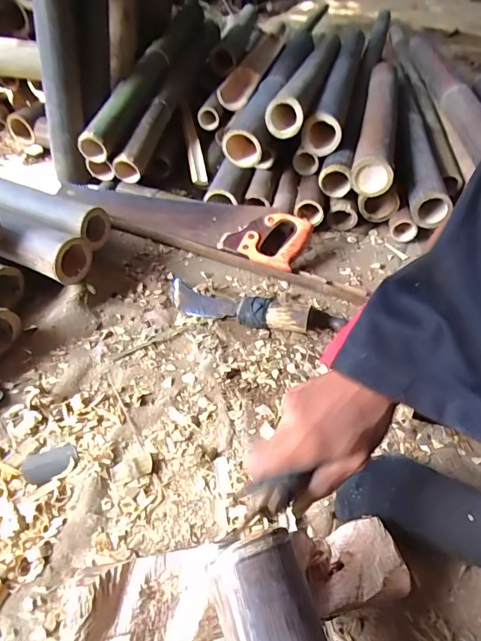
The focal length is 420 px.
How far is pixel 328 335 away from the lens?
654 mm

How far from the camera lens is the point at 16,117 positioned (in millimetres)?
1052

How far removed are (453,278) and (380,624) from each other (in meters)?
0.341

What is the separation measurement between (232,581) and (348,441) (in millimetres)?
141

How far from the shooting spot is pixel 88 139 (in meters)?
0.796

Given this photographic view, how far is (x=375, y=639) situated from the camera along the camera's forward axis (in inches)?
15.62

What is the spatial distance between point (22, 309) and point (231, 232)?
0.374 m

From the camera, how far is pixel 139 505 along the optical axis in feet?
1.541

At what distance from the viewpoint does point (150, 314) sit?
672 mm

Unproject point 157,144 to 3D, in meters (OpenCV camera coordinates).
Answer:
(-0.177, -0.376, 0.899)

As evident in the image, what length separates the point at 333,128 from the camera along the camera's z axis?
2.626ft

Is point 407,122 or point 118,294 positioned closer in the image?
point 118,294

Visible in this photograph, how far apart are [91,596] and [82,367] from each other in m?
0.300

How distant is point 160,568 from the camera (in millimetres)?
395

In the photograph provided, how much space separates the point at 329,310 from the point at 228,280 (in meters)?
0.185

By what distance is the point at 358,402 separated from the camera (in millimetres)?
349

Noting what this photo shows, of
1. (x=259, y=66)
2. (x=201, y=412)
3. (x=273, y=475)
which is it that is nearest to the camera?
(x=273, y=475)

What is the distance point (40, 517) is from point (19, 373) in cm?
22.1

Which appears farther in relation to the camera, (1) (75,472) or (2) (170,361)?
(2) (170,361)

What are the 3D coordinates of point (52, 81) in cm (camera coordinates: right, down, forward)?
(-36.0, -45.8, 80.6)

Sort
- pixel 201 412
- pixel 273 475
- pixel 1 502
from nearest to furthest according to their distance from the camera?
pixel 273 475, pixel 1 502, pixel 201 412

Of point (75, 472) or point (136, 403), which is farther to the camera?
point (136, 403)

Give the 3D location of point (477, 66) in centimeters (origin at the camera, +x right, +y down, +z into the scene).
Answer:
(88.9, -95.4, 157.4)
